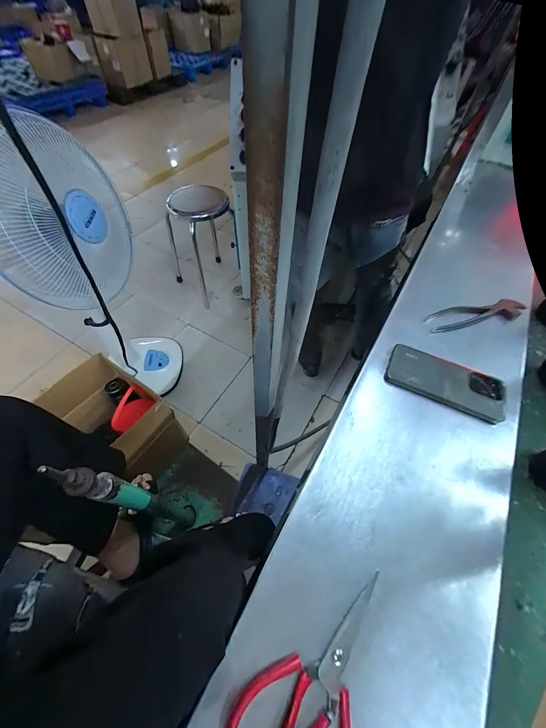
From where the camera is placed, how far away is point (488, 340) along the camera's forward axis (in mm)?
500

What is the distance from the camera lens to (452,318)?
52.3 centimetres

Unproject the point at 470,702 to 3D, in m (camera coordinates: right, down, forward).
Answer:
(0.181, 0.311, 0.258)

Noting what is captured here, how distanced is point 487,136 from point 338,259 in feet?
2.112

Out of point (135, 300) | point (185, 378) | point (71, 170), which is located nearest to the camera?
point (71, 170)

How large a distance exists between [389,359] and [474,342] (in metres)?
0.170

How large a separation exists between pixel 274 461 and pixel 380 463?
0.772 meters

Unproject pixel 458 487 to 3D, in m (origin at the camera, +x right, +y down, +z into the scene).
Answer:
(0.239, 0.159, 0.362)

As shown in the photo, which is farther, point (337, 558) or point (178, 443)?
point (178, 443)

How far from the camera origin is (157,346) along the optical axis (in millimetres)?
1377

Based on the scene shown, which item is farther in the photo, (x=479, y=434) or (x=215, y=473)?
(x=215, y=473)

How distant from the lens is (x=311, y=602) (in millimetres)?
299

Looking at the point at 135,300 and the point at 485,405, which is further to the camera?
the point at 135,300

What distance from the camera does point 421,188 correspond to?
0.841 metres

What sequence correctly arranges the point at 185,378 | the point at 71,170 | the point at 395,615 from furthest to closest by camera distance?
1. the point at 185,378
2. the point at 71,170
3. the point at 395,615

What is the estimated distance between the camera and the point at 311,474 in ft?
1.199

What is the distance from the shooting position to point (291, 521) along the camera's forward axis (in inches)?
13.27

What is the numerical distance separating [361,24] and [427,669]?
0.485 meters

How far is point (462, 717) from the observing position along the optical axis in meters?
0.253

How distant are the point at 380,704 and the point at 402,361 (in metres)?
0.395

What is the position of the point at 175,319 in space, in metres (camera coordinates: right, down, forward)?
(-0.539, -0.244, 1.555)

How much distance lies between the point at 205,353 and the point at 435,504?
1.192 metres

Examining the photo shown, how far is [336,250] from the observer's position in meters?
0.752
